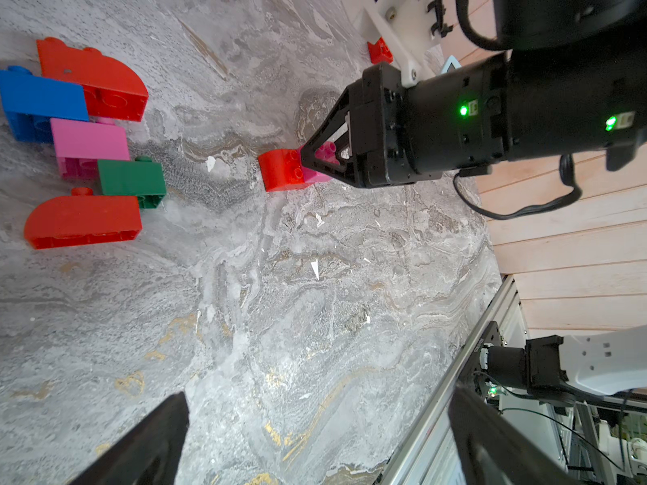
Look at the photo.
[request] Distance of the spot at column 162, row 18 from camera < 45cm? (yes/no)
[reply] Yes
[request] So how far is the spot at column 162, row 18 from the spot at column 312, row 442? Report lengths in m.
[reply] 0.350m or so.
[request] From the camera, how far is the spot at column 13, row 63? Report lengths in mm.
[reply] Roughly 154mm.
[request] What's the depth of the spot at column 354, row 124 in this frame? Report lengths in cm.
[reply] 18.4cm from the camera.
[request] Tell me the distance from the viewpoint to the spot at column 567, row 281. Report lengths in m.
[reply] About 0.637m.
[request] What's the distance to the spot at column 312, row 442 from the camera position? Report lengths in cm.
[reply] Roughly 23.7cm.
